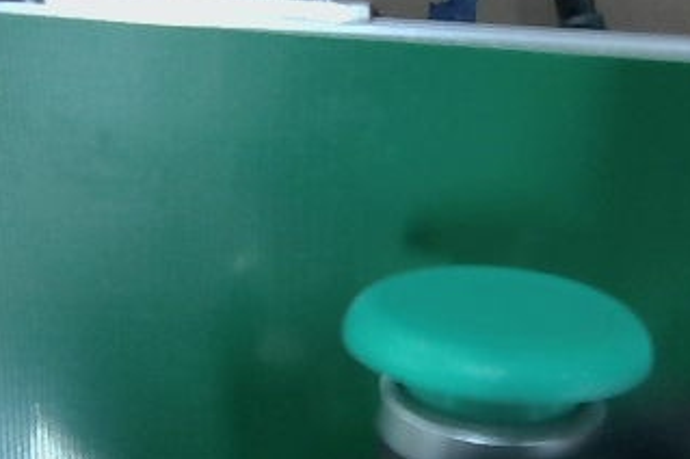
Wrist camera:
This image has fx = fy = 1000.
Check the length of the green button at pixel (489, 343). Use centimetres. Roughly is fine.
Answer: 4 cm.
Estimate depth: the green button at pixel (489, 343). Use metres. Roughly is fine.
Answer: 0.13 m.
